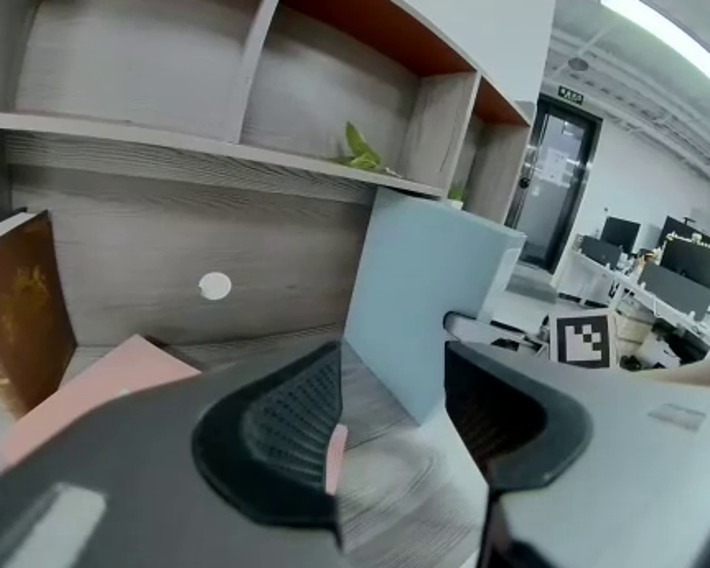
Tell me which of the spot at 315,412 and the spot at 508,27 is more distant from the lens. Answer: spot at 508,27
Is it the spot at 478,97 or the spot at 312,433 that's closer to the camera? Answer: spot at 312,433
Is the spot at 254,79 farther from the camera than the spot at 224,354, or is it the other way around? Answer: spot at 224,354
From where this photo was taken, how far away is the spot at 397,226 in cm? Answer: 35.8
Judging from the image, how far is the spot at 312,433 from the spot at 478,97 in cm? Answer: 54.8
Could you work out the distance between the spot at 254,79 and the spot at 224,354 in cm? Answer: 43.1
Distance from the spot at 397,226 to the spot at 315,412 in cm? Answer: 30.9
